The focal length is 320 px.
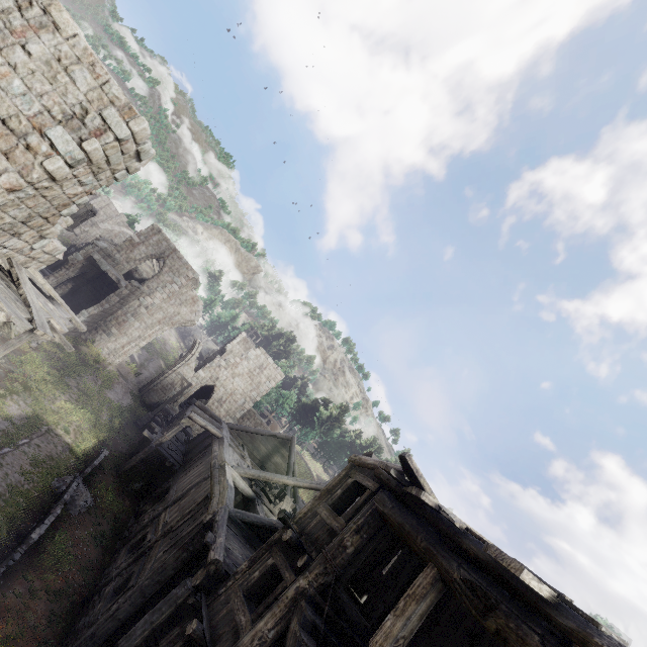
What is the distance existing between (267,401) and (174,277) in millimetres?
28698

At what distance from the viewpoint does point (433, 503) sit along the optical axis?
233 inches

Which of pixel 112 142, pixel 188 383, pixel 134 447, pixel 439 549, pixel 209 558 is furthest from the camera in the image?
pixel 188 383

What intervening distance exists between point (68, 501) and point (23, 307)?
10.4 metres

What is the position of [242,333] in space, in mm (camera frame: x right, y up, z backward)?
(-9151, -1080, -36375)

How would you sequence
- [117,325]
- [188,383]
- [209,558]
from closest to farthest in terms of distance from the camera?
1. [209,558]
2. [188,383]
3. [117,325]

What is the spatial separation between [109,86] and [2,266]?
19.2ft

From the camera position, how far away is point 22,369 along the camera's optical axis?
17.7 m

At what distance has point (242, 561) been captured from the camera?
33.3 feet

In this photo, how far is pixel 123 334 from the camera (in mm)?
28547

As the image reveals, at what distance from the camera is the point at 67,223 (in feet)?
38.9

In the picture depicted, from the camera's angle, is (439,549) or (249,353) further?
(249,353)

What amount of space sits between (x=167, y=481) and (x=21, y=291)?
14331 millimetres

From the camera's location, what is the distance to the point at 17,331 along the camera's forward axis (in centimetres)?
1941

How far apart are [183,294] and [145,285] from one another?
3.24 m

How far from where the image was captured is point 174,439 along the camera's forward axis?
2266cm

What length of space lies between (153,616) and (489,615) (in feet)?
28.0

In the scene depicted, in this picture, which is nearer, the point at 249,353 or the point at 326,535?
the point at 326,535

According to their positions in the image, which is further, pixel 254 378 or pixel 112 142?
pixel 254 378

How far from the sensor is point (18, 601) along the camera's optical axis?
980 cm

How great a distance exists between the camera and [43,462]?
14.2 m

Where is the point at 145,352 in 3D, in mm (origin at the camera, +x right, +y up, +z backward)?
(-21270, -3434, -38562)

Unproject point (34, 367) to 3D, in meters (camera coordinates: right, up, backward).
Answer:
(-16.59, -2.53, -18.59)
